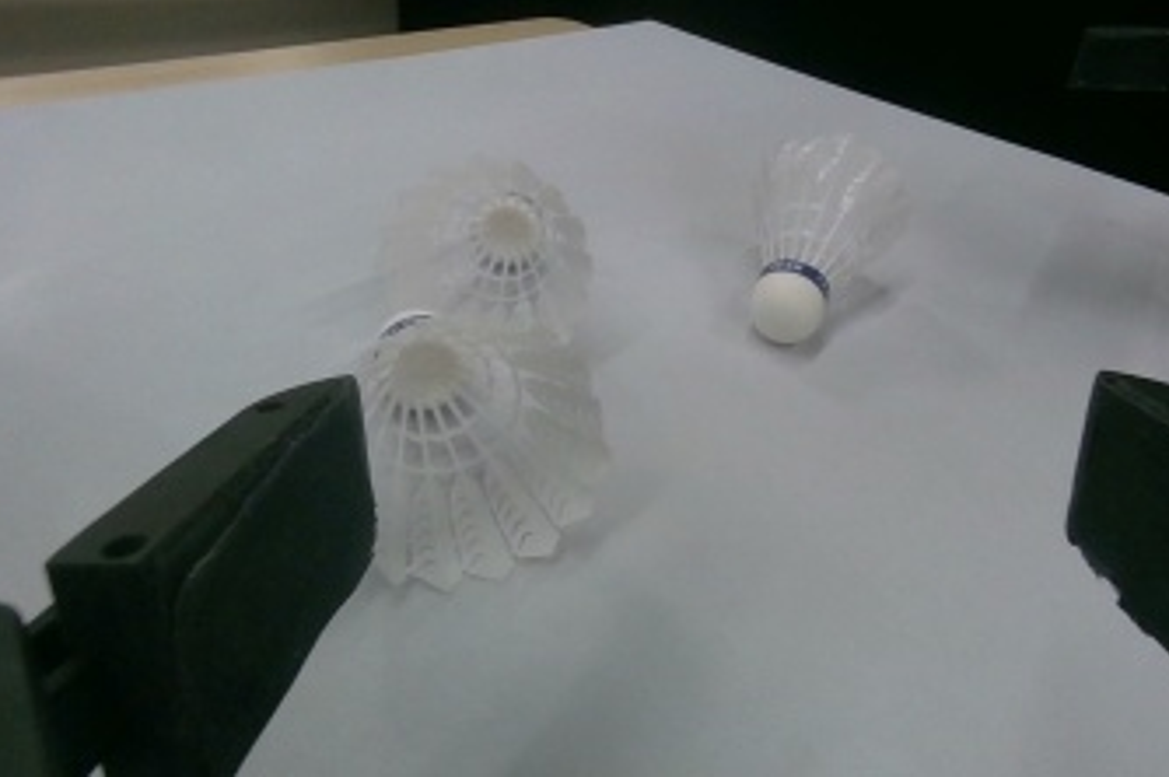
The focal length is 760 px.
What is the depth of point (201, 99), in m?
0.360
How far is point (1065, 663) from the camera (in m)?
0.178
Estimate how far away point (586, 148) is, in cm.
38.8
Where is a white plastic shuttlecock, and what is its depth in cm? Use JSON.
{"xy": [831, 208], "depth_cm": 27.6}
